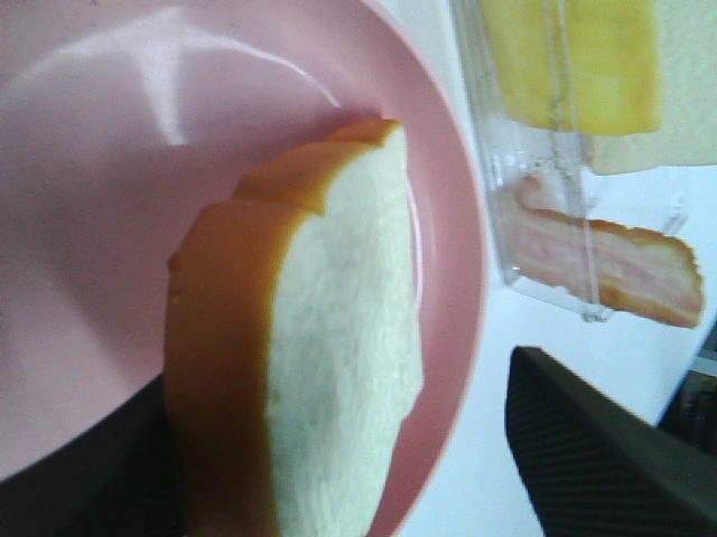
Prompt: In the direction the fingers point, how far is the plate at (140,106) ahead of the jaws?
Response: 2.1 inches.

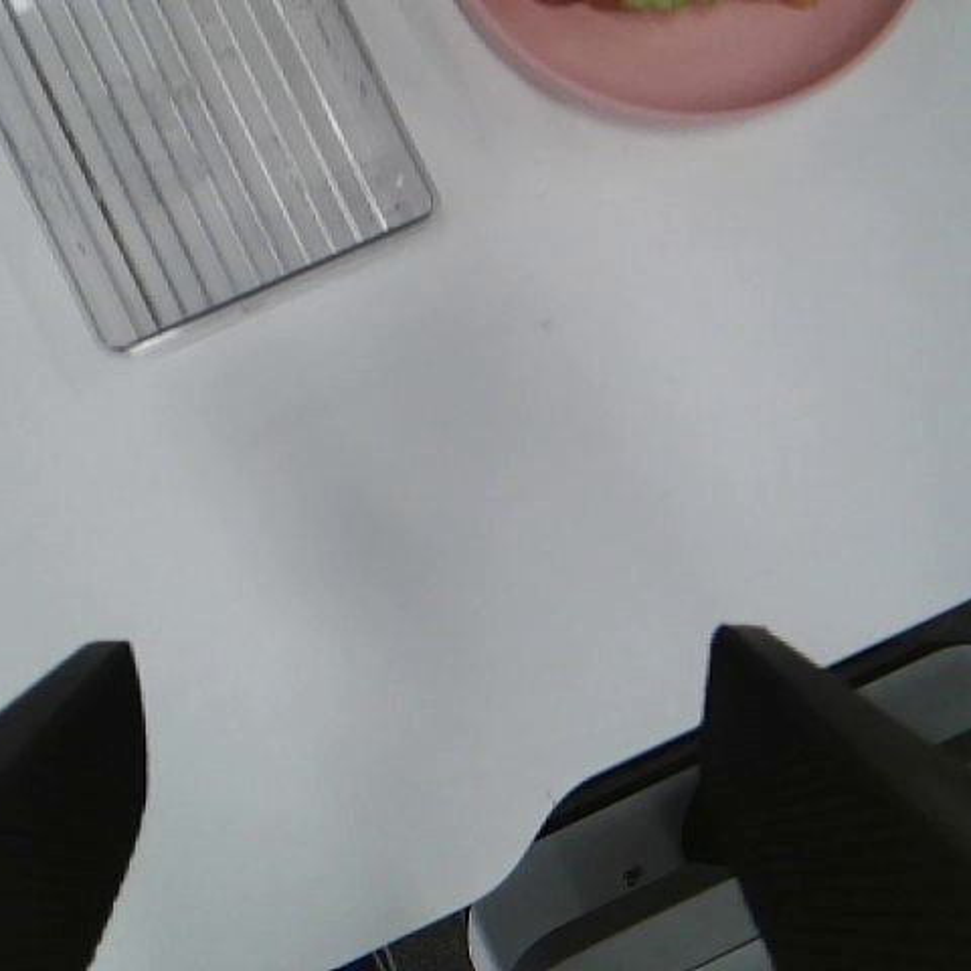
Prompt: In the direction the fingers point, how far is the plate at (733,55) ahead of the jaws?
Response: 13.5 inches.

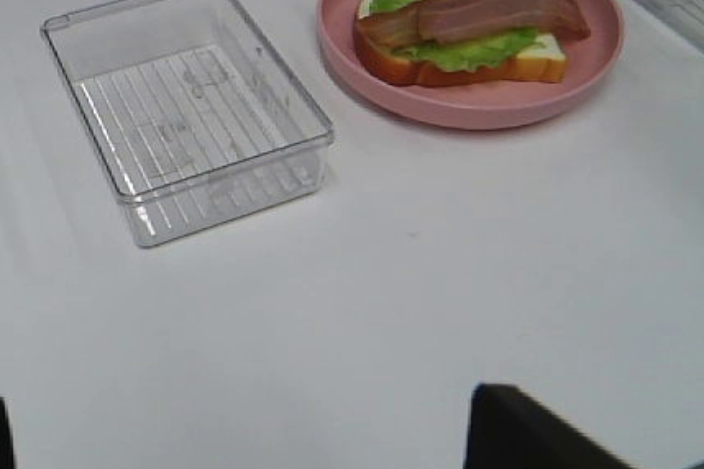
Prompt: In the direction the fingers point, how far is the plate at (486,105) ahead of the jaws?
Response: 16.0 inches.

